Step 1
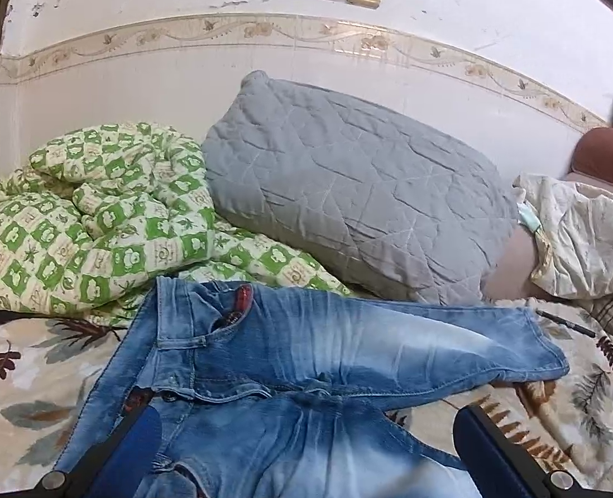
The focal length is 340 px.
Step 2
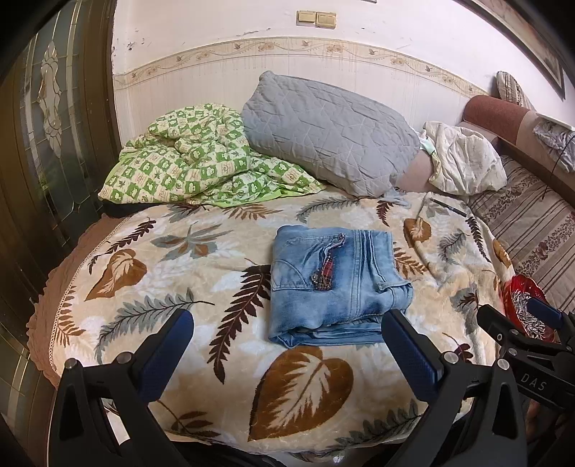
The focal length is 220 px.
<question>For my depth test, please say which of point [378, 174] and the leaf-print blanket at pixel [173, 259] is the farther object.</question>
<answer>Point [378, 174]</answer>
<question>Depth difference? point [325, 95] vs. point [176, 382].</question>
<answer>385 millimeters</answer>
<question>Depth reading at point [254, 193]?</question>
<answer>592 millimeters</answer>
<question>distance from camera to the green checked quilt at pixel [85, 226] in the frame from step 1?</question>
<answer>441 millimeters</answer>
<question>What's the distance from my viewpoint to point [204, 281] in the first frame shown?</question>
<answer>445 millimeters</answer>
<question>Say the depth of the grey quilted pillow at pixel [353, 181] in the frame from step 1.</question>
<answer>535 millimeters</answer>
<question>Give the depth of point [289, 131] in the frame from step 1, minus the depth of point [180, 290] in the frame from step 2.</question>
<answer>251 millimeters</answer>
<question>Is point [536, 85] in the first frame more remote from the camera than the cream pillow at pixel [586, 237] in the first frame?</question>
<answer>Yes</answer>
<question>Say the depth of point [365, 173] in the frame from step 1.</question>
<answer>545 millimeters</answer>
